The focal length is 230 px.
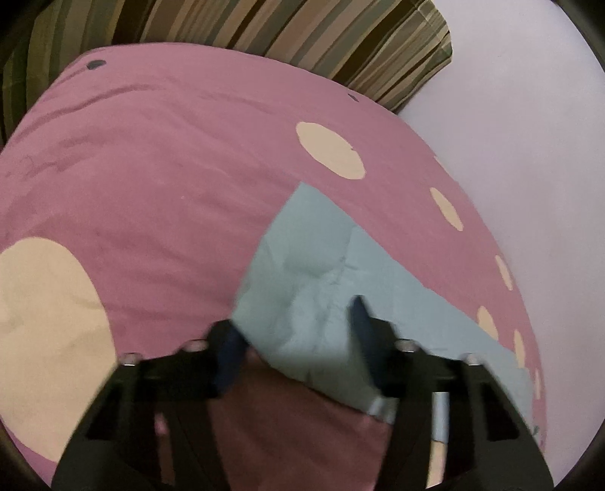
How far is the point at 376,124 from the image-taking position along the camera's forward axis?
46.7 centimetres

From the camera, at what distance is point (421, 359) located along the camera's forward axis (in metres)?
0.066

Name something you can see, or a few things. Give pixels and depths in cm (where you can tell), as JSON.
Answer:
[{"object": "jacket", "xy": [314, 287], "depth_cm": 12.9}, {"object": "pink sheet", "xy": [151, 181], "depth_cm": 12.3}, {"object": "striped pillow", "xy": [303, 42]}]

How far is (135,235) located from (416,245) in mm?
270

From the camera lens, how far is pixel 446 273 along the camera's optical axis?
0.853 ft

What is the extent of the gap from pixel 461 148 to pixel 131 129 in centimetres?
87.1

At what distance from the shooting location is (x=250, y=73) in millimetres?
303

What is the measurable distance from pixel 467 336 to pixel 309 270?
0.680 feet

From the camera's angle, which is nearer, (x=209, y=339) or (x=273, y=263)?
(x=209, y=339)

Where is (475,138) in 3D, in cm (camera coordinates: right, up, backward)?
(58.5, 35.9, -56.3)

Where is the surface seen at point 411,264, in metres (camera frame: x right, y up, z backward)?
(0.114, -0.020, -0.223)

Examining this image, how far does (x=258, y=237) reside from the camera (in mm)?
147

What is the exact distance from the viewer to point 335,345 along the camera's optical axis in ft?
0.388

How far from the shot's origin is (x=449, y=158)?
25.91 inches

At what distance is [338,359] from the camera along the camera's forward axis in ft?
0.380

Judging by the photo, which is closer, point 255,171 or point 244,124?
point 255,171

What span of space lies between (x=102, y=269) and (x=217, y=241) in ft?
0.227

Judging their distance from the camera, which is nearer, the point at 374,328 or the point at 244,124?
the point at 374,328
